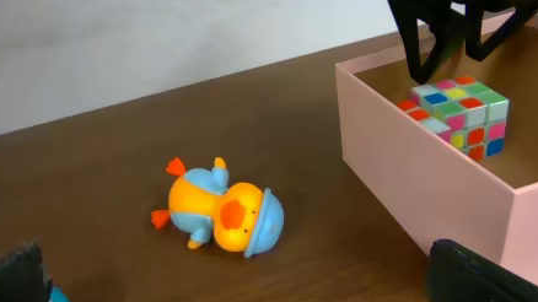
Operator: tool tip to the yellow toy, distance please
Robot: 19.9 cm
